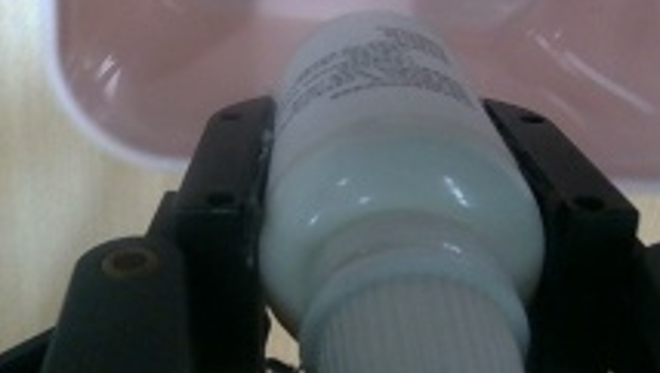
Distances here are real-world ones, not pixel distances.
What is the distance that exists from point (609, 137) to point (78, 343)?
0.535 feet

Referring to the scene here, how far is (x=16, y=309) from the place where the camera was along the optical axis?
0.301m

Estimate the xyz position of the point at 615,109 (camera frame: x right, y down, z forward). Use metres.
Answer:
(0.084, -0.023, 0.200)

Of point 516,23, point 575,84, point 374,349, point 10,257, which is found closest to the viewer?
point 374,349

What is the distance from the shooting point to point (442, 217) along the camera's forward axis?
7.2 centimetres

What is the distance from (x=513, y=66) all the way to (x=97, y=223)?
0.182m

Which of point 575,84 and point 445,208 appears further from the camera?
point 575,84

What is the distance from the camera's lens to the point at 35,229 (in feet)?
0.931

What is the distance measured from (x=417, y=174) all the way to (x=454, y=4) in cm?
19.9

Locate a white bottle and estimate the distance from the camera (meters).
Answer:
(396, 171), 0.073 meters

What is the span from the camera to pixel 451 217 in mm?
73

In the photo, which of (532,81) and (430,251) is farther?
(532,81)

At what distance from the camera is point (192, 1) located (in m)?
0.244

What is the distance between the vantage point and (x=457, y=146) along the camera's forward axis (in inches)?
2.94

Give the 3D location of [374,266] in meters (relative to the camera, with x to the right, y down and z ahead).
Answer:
(0.004, 0.008, 0.067)

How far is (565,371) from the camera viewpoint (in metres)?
0.083

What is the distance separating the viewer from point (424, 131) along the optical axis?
0.075 m

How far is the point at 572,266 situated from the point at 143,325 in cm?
4.7
